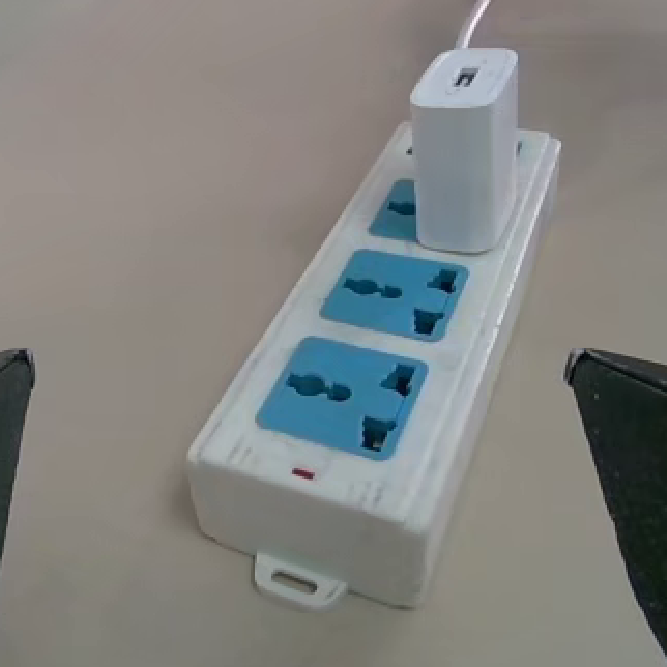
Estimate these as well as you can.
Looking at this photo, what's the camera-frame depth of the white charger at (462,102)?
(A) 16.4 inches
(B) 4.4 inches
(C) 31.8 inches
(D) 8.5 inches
D
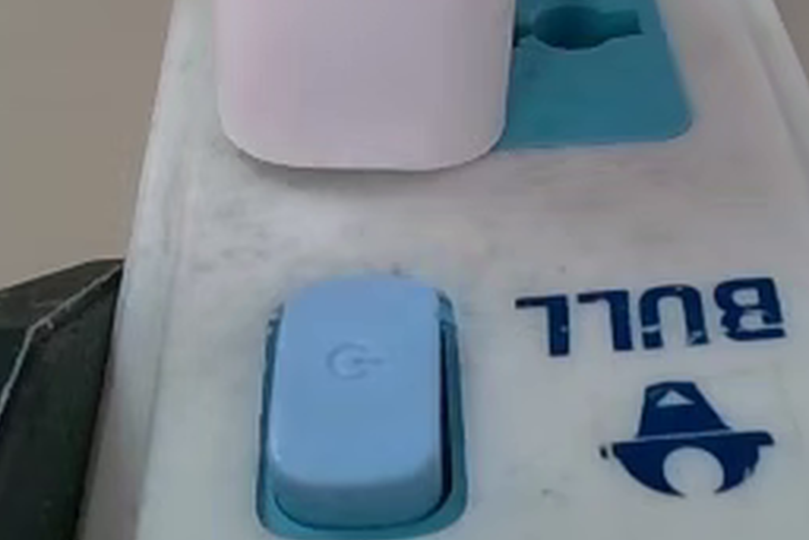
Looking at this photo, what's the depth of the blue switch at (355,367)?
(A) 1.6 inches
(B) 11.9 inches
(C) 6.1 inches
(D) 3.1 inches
D
